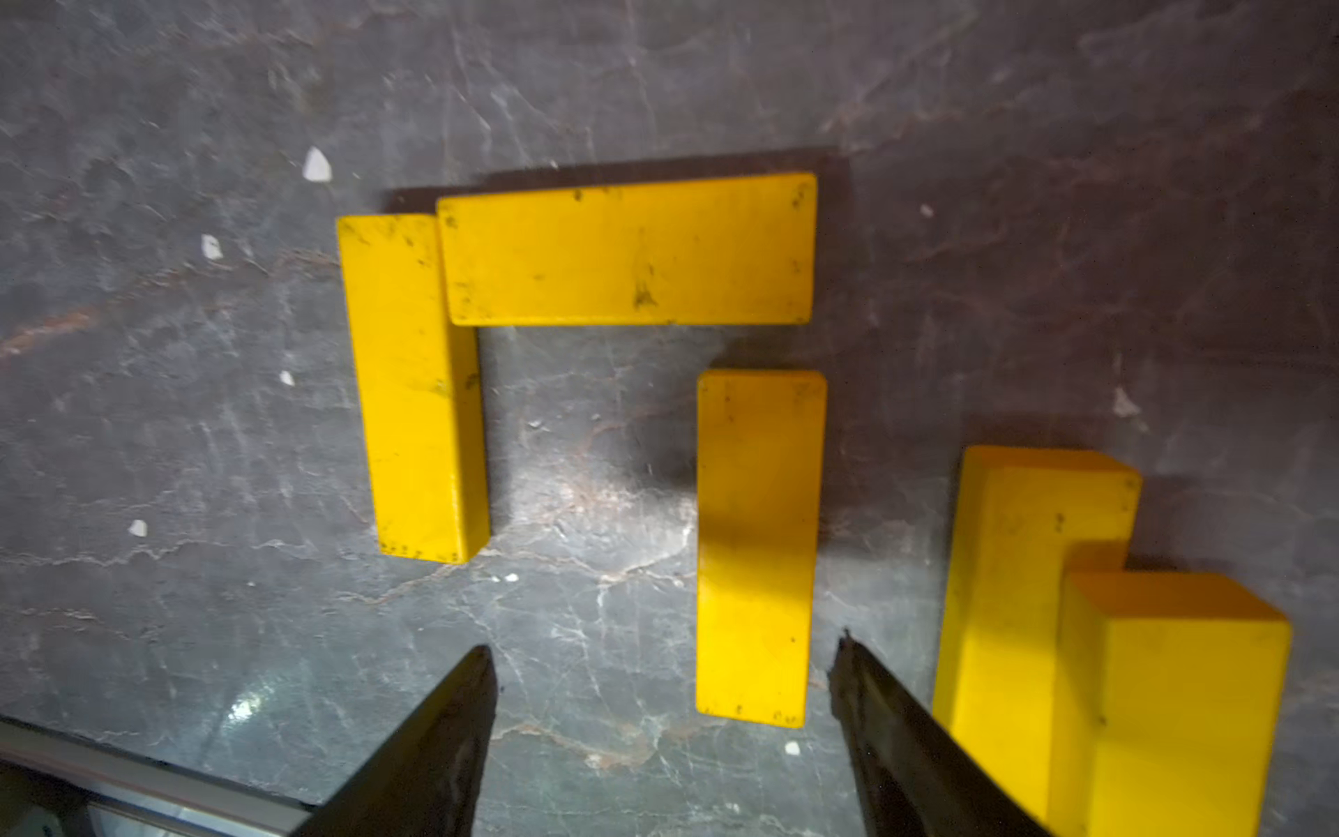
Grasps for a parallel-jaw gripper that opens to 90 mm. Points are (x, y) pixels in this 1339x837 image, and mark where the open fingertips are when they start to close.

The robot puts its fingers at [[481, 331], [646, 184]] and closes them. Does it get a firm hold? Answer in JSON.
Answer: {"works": false, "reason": "too_narrow"}

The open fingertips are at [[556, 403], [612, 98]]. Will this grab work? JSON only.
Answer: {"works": true}

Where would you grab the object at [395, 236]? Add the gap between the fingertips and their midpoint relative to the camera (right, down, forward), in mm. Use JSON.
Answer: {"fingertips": [[561, 151], [575, 364]], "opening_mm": 51, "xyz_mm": [-25, -37, 126]}

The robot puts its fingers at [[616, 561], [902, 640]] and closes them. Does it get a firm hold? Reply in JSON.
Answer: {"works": true}

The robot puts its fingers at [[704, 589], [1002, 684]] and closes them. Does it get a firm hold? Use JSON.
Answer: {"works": false, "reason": "finger_hits_object"}

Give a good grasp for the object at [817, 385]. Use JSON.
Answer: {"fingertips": [[662, 529], [853, 546]]}

